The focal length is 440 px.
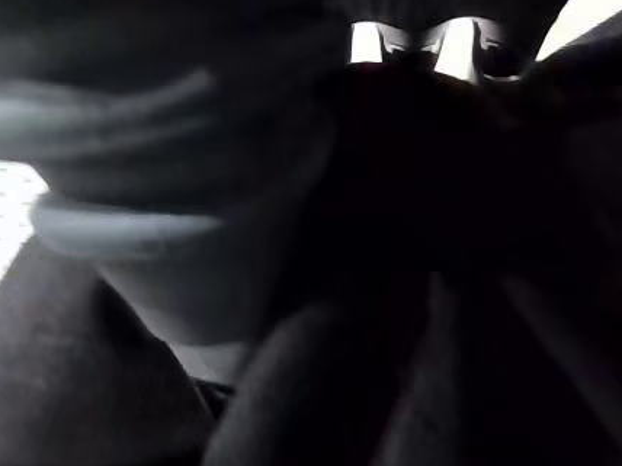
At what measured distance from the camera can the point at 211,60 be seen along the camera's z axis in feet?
0.153

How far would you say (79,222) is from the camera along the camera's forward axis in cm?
5.4

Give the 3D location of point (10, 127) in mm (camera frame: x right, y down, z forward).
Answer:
(-31, -11, 49)

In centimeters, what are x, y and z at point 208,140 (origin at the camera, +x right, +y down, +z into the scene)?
(-1.1, -1.0, 5.0)

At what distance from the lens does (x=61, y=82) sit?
4.7cm

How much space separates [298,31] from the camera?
0.169 ft

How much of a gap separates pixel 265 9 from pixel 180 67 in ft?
0.036

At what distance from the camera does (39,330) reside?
73 mm

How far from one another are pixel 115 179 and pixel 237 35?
2.1 centimetres

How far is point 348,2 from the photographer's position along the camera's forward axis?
0.078 m

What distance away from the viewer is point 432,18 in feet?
0.261

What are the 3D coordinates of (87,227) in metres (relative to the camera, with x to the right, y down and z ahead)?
(-0.026, -0.001, 0.054)

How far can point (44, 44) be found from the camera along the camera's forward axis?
44 millimetres

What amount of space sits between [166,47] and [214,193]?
1.6cm

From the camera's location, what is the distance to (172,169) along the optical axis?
0.051m
